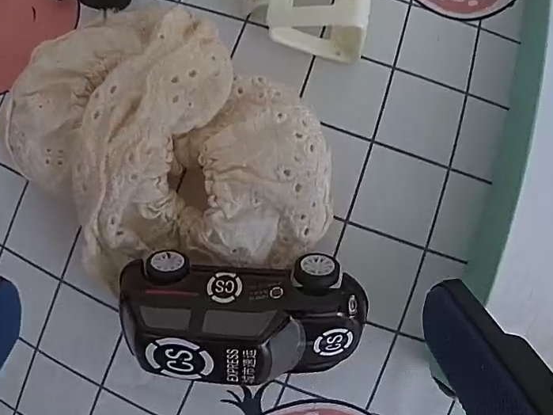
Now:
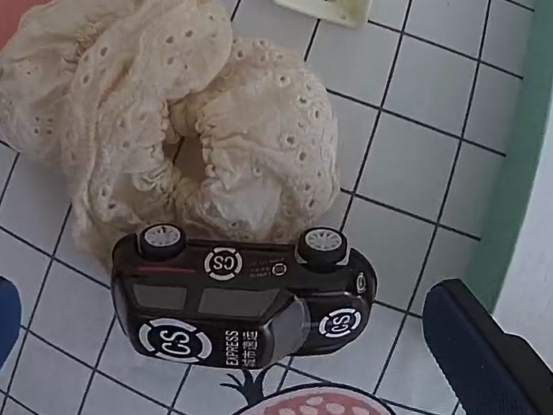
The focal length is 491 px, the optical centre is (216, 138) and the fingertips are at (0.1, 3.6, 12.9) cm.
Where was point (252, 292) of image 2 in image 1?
[251, 314]
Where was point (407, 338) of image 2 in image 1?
[398, 356]
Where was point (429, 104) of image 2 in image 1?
[418, 135]
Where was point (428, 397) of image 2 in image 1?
[418, 412]
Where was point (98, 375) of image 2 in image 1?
[104, 391]
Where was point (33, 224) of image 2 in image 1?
[43, 248]
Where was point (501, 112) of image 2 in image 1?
[487, 143]
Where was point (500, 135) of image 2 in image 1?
[486, 164]
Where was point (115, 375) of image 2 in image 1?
[121, 391]
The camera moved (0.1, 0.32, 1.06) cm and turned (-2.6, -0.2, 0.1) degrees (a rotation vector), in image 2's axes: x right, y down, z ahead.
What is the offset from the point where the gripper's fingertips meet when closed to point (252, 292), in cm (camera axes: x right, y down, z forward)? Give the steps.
Match in image 1: (251, 314)
Lens distortion: small
Corrected for the turn = (251, 314) rotated by (2.6, 0.2, -0.1) degrees = (252, 289)
Disparity in y = 289 - 292 = -3 px, too small to triangulate
Depth ≈ 12.7 cm
Right of the camera = (x - centre x) * depth / focal length = (252 - 216) * 12.7 / 491 = 0.9 cm
Down from the camera = (y - centre y) * depth / focal length = (292 - 138) * 12.7 / 491 = 4.0 cm
Offset = (right, down, depth) - fingertips = (0.9, 4.0, 12.7) - (0.1, 3.6, 12.9) = (0.8, 0.4, -0.2) cm
Between the fingers? yes
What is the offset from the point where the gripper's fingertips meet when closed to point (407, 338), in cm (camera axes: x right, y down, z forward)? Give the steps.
Match in image 1: (398, 356)
Lens distortion: large, but it has little effect on this depth
Corrected for the turn = (398, 356) rotated by (2.6, 0.2, -0.1) degrees = (397, 330)
Disparity in x = 397 - 407 = -10 px
Pixels from centre = 397 - 216 = 181 px
Depth = (focal length * move right - pixels from centre * move ahead) / disparity = (491 * 0.1 - 181 * 1.06) / (-10) = (49.1 - 191.86) / (-10) = -142.76 / (-10) = 14.3 cm
Right of the camera ≈ 6.3 cm
Down from the camera ≈ 6.6 cm
Offset = (right, down, depth) - fingertips = (6.3, 6.6, 14.3) - (0.1, 3.6, 12.9) = (6.2, 3.0, 1.4) cm
Between the fingers? no
